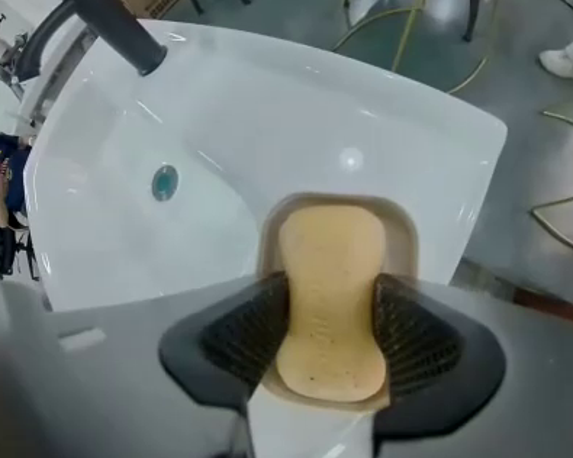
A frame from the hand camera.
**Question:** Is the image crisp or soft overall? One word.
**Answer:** Soft

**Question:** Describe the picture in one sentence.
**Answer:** A black-fingered gripper is positioned around a pale yellow, peanut-shaped sponge-like object in a recess at the edge of a glossy white sink with a dark faucet, with gold-legged furniture on a grey floor behind.

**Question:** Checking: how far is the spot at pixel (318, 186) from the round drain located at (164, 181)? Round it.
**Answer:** Close to 30 cm.

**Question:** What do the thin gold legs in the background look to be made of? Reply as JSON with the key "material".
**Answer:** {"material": "metal"}

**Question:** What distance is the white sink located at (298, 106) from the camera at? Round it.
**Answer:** About 13 cm.

